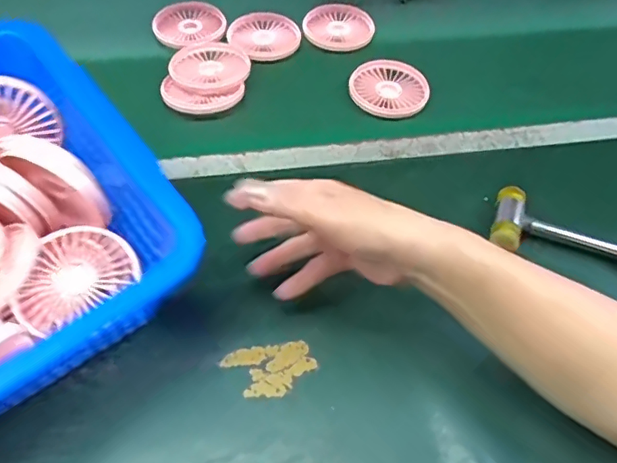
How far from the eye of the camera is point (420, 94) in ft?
1.936

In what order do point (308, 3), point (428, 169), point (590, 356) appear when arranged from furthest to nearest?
point (308, 3) > point (428, 169) > point (590, 356)

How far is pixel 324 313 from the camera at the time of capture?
0.417 meters

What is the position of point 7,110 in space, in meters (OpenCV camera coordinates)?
(-0.231, -0.093, 0.407)

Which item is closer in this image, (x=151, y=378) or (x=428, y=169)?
(x=151, y=378)

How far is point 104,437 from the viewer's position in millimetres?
366

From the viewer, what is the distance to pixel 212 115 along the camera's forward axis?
1.898 ft

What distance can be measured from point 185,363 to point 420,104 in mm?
369

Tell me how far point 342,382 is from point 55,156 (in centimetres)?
26.8

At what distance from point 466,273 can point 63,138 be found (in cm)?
33.8

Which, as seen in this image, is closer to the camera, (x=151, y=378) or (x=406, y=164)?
(x=151, y=378)

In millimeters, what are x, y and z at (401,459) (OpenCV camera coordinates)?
(64, 157, 363)

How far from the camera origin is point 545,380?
13.22 inches

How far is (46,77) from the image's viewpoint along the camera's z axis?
41.1cm

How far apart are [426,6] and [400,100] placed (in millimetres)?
235

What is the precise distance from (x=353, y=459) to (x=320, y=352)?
79mm

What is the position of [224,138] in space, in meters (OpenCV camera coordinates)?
(-0.094, -0.103, 0.588)

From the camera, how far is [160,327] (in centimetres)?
41.4

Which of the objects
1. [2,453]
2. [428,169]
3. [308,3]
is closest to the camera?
[2,453]

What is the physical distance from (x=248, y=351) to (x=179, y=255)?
0.102m

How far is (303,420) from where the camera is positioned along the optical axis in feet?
1.234

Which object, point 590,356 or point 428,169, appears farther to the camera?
point 428,169

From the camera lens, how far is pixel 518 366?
1.132 ft
